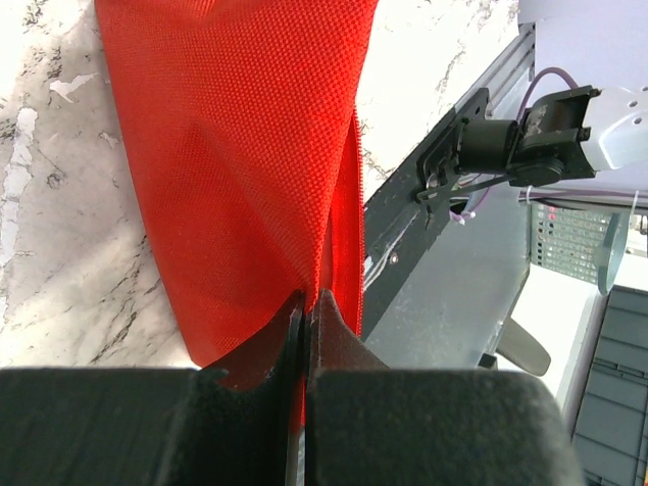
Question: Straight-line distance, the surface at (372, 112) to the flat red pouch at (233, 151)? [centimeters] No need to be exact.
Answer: Straight line: 24 cm.

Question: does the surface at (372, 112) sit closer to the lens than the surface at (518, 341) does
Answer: Yes

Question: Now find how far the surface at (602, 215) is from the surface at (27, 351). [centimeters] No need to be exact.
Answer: Straight line: 90 cm.

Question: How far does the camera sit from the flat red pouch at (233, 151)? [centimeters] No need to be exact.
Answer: It's about 13 cm away.

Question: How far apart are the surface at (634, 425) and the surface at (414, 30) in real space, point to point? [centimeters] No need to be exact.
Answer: ~232 cm

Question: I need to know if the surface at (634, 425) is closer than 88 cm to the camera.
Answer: No

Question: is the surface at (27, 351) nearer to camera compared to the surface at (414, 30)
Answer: Yes

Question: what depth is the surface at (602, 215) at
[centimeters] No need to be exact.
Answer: Maybe 76 cm.

